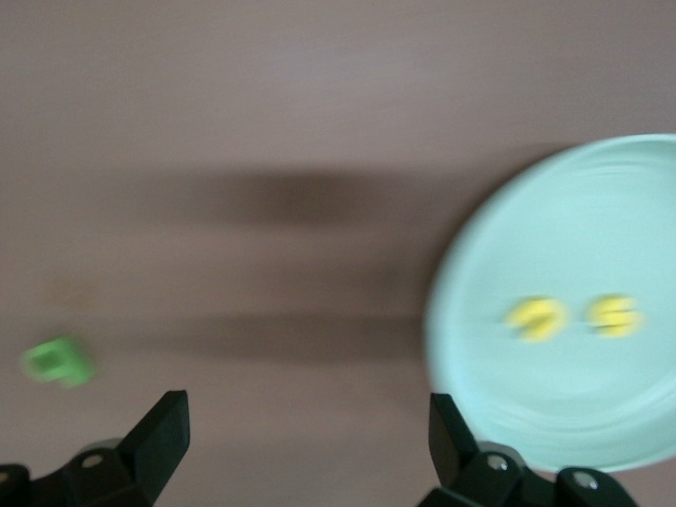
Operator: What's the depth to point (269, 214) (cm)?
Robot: 22.8 centimetres
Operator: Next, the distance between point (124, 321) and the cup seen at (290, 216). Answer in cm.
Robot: I can't find the cup in this picture.
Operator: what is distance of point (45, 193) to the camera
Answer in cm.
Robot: 22.4 centimetres
